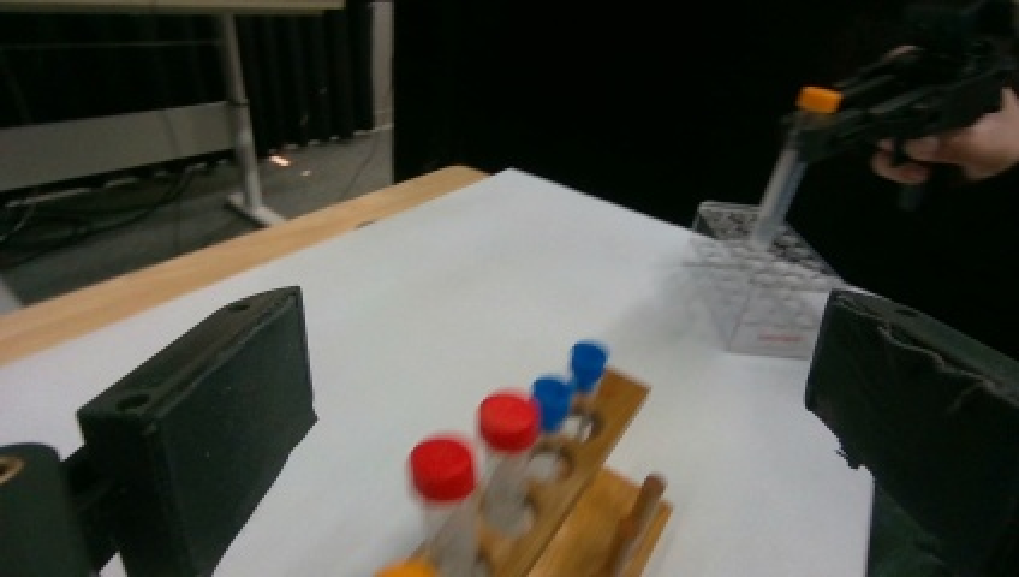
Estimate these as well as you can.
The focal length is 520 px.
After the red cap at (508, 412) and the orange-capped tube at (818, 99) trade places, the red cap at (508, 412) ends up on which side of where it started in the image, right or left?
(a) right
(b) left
a
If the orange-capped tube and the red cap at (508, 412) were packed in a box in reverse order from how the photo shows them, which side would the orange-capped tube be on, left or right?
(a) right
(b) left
b
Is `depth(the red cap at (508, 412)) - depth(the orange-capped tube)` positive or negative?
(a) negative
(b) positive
a
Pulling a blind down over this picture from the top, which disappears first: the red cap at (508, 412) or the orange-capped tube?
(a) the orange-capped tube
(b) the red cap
a
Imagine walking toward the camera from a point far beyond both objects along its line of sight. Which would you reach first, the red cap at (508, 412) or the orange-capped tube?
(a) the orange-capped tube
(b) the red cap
a
